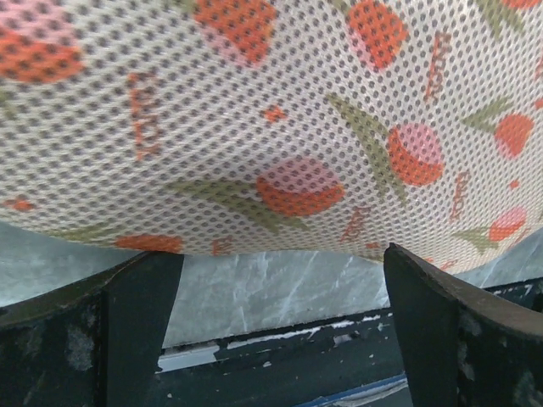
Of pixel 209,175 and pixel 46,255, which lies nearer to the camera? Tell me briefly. In the comparison between pixel 209,175 and pixel 46,255, the closer to the camera is pixel 209,175.
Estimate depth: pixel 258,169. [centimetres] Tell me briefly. The distance between the lens and pixel 258,169 is 11.1 cm.
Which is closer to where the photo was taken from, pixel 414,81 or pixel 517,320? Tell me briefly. Of pixel 414,81 and pixel 517,320, the one in front from the camera's view is pixel 517,320.
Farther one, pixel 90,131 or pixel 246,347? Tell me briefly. From the camera's viewpoint, the farther of pixel 90,131 and pixel 246,347 is pixel 246,347.
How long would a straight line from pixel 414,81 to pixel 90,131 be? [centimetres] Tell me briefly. The distance separating pixel 414,81 and pixel 90,131 is roughly 9.7 cm.
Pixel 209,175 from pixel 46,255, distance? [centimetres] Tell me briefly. A straight line from pixel 209,175 to pixel 46,255 would be 8.5 cm long.
